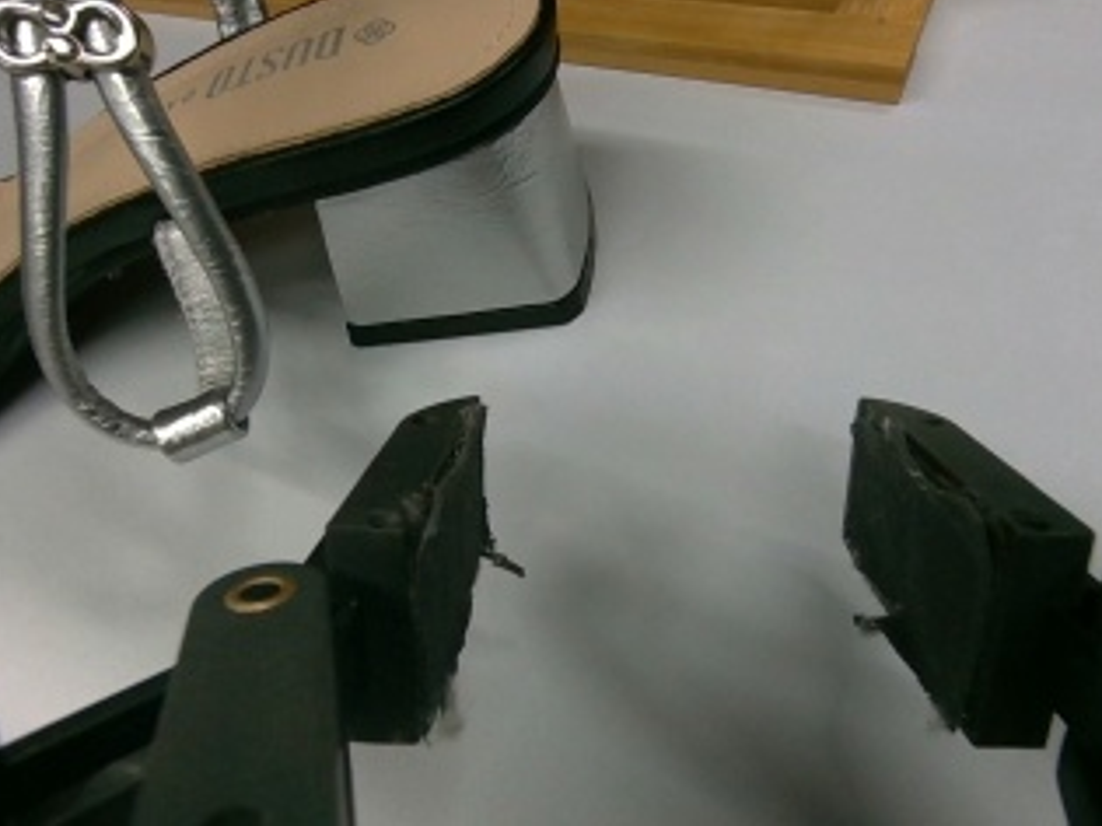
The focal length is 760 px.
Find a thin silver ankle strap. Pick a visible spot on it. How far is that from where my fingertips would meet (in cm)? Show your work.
Where the fingertips would meet: pixel (660, 449), depth ≈ 11.2 cm
Thin silver ankle strap: pixel (57, 33), depth ≈ 8.4 cm
Forward = object depth - fingertip depth = 8.4 - 11.2 = -2.8 cm
Right of the fingertips ≈ -6.9 cm
Down from the fingertips ≈ -4.8 cm
Straight-line distance = √(forward² + right² + down²) = √((-2.8)² + (-6.9)² + (-4.8)²) = 8.9 cm
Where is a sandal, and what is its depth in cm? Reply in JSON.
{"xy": [372, 106], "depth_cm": 11.9}
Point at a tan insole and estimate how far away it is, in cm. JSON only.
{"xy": [383, 47], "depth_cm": 12.7}
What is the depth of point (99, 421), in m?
0.101
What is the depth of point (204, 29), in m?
0.248
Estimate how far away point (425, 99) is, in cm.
11.7
